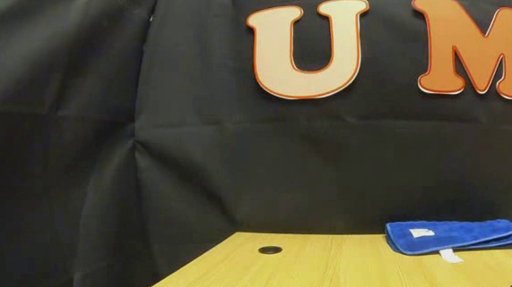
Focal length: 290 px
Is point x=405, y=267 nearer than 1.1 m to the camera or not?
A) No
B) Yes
B)
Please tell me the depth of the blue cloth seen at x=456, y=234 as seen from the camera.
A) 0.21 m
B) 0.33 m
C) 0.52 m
C)
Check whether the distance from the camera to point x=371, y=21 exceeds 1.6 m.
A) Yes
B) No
B)
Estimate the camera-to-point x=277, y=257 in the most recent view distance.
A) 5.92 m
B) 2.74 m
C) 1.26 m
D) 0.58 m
D)
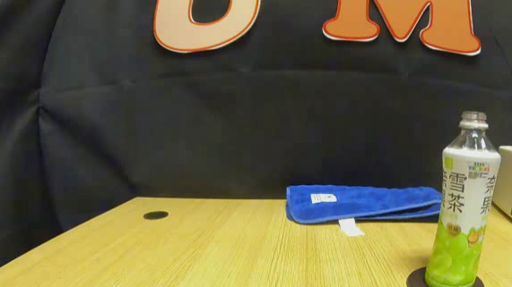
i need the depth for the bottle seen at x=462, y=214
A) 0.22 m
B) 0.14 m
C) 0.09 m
A)
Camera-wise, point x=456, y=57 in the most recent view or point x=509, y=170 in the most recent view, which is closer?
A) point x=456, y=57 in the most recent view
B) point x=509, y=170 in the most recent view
B)
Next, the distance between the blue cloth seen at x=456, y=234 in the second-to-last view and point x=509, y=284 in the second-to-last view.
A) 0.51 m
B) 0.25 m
B)
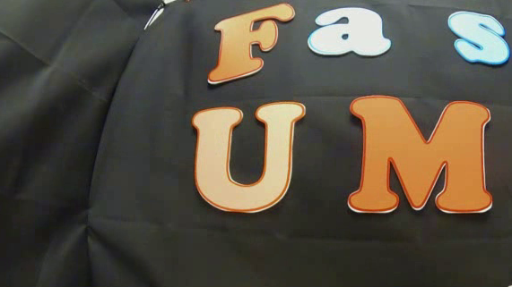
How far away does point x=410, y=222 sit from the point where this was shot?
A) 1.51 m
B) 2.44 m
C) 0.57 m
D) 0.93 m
C)
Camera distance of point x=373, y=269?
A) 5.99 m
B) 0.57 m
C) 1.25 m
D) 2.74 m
B)
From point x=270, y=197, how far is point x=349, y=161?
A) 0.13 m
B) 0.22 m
B)
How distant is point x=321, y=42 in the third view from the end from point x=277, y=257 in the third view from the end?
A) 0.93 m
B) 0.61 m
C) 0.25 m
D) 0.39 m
B)
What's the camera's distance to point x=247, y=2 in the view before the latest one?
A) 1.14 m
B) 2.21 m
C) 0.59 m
C)
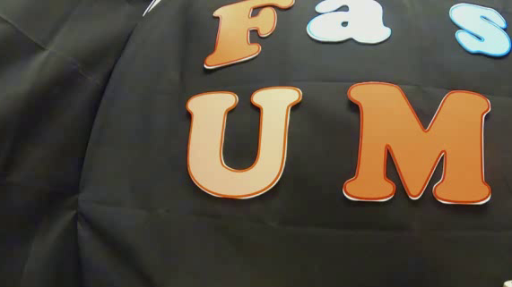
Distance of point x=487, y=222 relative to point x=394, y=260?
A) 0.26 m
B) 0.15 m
A)
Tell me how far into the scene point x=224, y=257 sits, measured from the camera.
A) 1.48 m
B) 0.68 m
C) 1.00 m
B)
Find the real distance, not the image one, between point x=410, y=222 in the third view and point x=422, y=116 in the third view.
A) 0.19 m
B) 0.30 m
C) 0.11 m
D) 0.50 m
B)
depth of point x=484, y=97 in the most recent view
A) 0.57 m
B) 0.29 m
A)
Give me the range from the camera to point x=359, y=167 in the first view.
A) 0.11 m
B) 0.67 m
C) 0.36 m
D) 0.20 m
B)
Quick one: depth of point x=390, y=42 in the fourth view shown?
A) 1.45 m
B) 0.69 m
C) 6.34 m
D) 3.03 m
B)
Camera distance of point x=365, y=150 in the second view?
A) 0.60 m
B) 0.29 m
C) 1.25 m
A)
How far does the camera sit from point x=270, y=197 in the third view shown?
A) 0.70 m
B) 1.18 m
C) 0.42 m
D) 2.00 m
A)
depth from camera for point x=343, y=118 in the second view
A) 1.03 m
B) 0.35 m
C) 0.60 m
C)
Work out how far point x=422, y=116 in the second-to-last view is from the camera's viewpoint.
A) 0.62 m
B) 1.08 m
A)
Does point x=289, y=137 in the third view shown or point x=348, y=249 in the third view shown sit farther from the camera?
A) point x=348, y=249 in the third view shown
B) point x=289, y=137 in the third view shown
B)
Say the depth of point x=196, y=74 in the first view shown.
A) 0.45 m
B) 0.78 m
B)
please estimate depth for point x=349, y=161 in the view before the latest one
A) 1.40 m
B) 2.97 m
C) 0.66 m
C)
